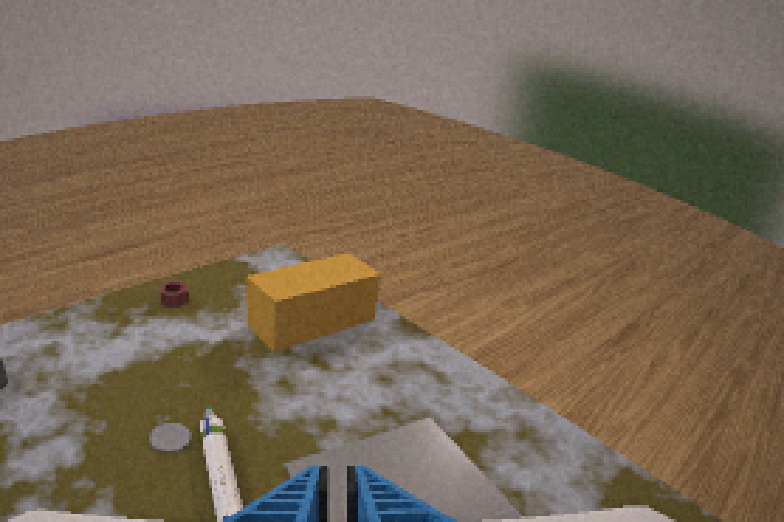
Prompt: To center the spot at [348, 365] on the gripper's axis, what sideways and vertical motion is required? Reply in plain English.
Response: Centering the claw on the spot at [348, 365] means moving it 7 mm right and 28 mm up.

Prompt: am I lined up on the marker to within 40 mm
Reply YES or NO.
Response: NO.

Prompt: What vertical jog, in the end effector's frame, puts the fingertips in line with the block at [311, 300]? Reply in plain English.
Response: In the wrist camera image, the vertical offset of the block at [311, 300] from the gripper's pointing line is 66 mm up.

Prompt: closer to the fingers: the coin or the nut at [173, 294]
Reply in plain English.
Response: If you compare the coin and the nut at [173, 294], the one nearest the gripper jaws is the coin.

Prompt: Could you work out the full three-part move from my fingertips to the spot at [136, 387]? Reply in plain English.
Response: Getting the fingertips onto the spot at [136, 387] requires moving 111 mm left, 16 mm up and 132 mm forward.

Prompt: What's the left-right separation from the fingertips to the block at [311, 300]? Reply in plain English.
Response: Compared with the fingertips, the block at [311, 300] sits off to the side by 15 mm left.

